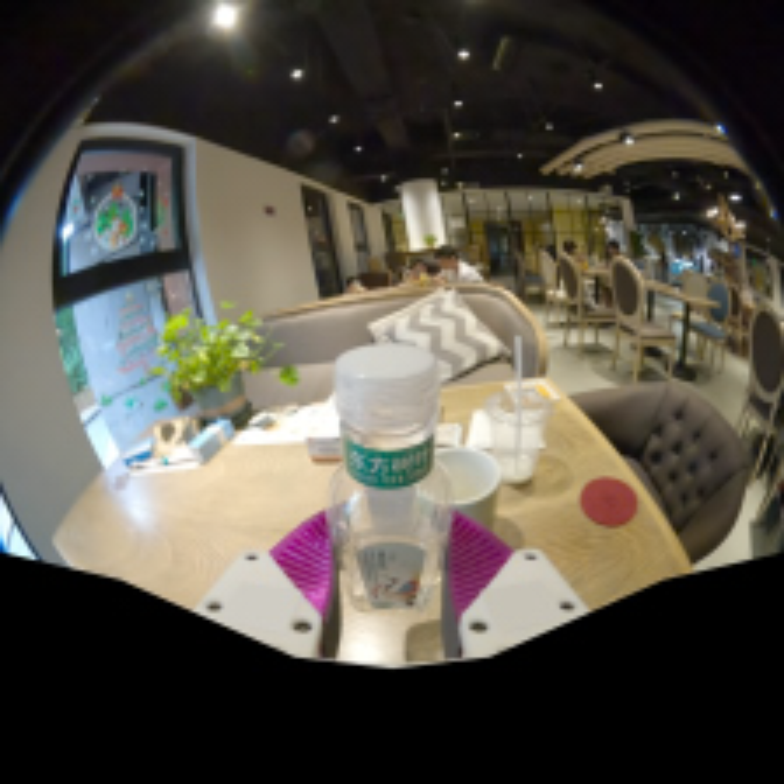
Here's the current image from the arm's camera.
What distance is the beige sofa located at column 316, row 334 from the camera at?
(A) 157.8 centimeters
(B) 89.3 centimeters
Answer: A
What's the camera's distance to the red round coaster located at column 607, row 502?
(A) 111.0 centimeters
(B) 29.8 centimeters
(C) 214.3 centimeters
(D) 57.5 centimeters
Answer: B
